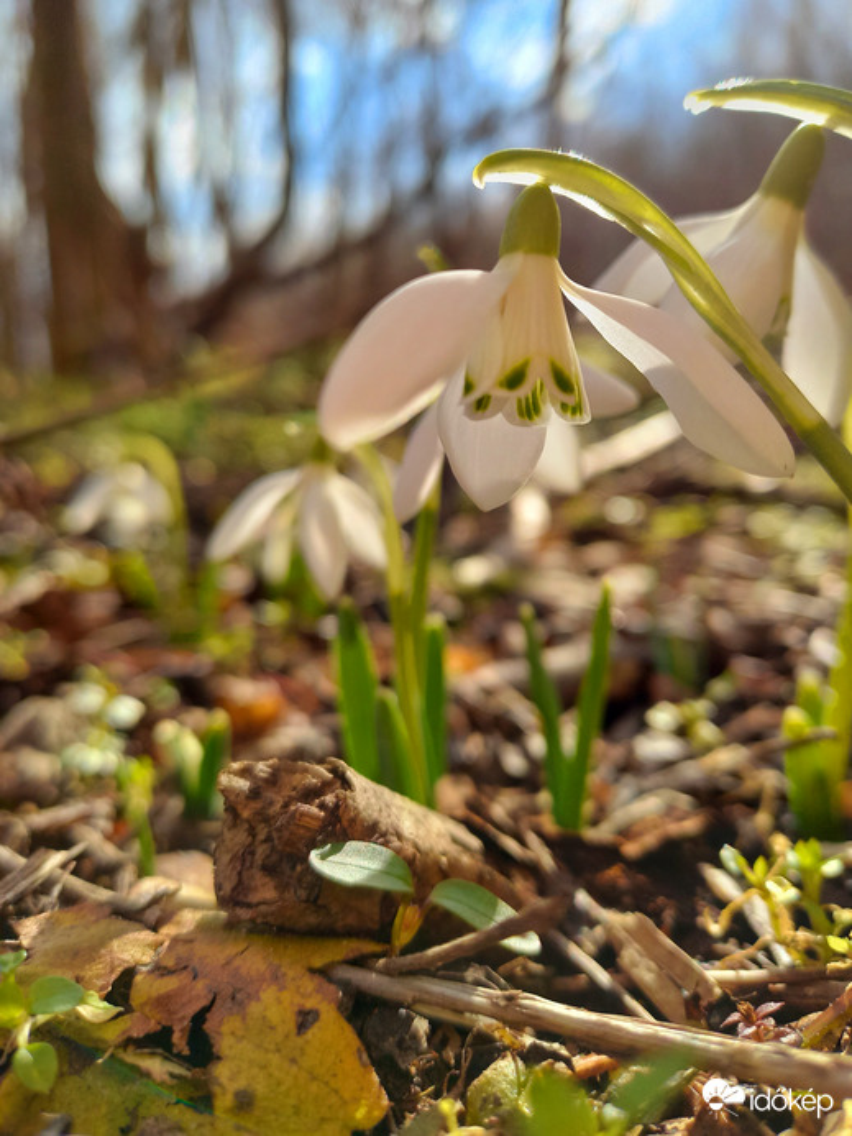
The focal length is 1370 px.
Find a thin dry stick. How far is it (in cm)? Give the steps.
Location: (478, 938)
Opposite edges: (383, 972), (565, 905)
Size in pixels = sqrt((565 - 383)^2 + (972 - 905)^2) = 194 px
Physical size: about 2.4 cm
Distance from the camera = focal length * physical size / size in pixels = 1370 * 2.4 / 194 = 16.9 cm
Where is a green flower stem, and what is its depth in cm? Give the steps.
Location: (399, 626)
Opposite edges: (373, 448), (426, 803)
Size in pixels = sqrt((426 - 373)^2 + (803 - 448)^2) = 359 px
Physical size: about 6.1 cm
Distance from the camera = focal length * physical size / size in pixels = 1370 * 6.1 / 359 = 23.3 cm
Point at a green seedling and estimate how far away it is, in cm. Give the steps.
Location: (586, 716)
Opposite edges: (567, 828), (603, 588)
Size in pixels = sqrt((603 - 567)^2 + (828 - 588)^2) = 243 px
Physical size: about 4.2 cm
Distance from the camera = focal length * physical size / size in pixels = 1370 * 4.2 / 243 = 23.7 cm
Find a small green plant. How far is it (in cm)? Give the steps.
Location: (560, 1099)
Opposite edges: (403, 1131), (691, 1076)
Size in pixels = sqrt((691 - 403)^2 + (1131 - 1076)^2) = 293 px
Physical size: about 3.3 cm
Distance from the camera = focal length * physical size / size in pixels = 1370 * 3.3 / 293 = 15.4 cm
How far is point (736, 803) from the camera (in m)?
0.26
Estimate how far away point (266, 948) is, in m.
0.18
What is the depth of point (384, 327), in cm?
17.5
